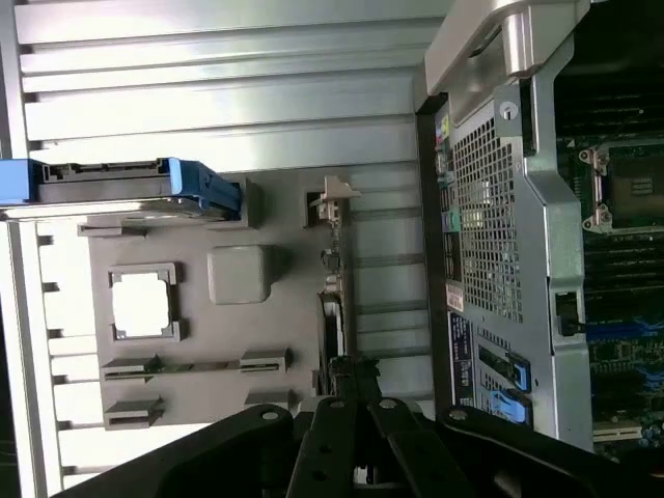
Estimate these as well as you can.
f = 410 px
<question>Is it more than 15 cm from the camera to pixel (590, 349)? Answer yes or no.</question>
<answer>yes</answer>
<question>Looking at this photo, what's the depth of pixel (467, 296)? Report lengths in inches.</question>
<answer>11.3 in</answer>
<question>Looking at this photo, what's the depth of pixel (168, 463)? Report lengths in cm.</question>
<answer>8.0 cm</answer>
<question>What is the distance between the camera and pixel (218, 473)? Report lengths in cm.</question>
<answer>8.8 cm</answer>
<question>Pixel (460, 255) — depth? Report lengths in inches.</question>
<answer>11.6 in</answer>
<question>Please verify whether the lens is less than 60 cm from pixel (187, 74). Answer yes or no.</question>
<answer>yes</answer>
